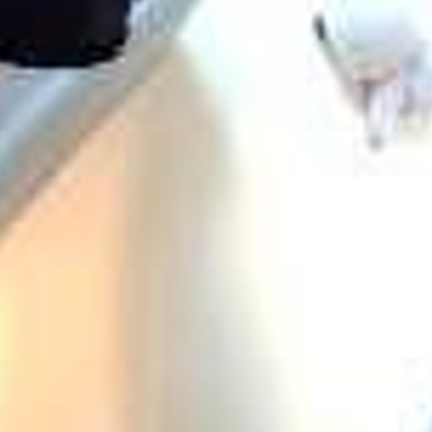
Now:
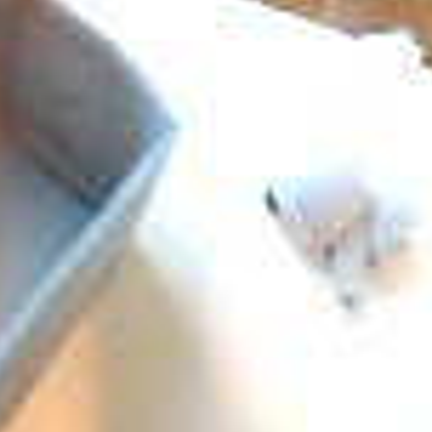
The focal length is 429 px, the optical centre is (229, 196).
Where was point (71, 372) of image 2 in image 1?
[102, 155]
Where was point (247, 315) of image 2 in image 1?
[280, 129]
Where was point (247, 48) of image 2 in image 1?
out of view
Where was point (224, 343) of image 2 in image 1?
[254, 152]
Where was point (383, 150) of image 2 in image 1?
out of view
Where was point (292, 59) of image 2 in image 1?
out of view
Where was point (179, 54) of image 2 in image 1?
out of view
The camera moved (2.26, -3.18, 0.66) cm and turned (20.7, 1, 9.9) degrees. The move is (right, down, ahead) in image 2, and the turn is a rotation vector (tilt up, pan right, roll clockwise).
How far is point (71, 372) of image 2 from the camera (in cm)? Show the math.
Match in image 1: (102, 155)
Lens distortion: too large to triangulate
Estimated depth ~ 28.6 cm
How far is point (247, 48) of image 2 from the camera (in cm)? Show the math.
Match in image 1: out of view, so can't triangulate
Estimated depth ~ 47.8 cm
